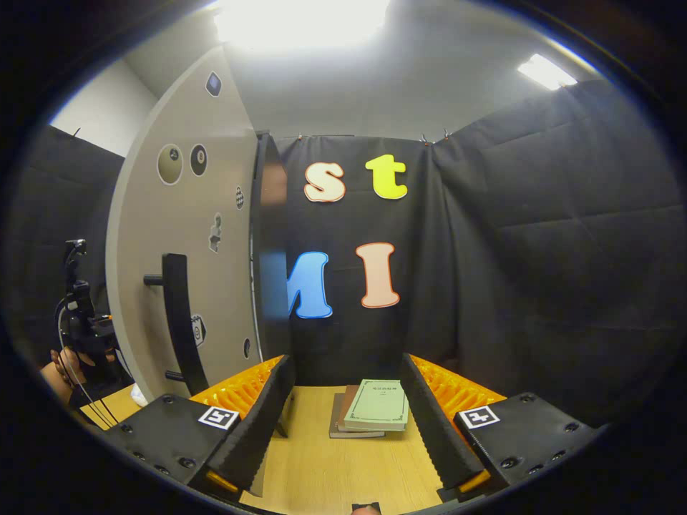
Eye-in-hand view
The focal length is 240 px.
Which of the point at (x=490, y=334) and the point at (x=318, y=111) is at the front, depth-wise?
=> The point at (x=490, y=334).
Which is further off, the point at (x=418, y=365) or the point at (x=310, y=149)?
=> The point at (x=310, y=149).
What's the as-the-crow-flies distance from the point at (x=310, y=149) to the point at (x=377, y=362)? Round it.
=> 117 centimetres.
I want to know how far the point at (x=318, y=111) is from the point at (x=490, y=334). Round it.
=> 151 centimetres.
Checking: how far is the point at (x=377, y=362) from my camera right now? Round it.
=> 83 centimetres.
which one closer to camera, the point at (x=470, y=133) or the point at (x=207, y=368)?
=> The point at (x=207, y=368).
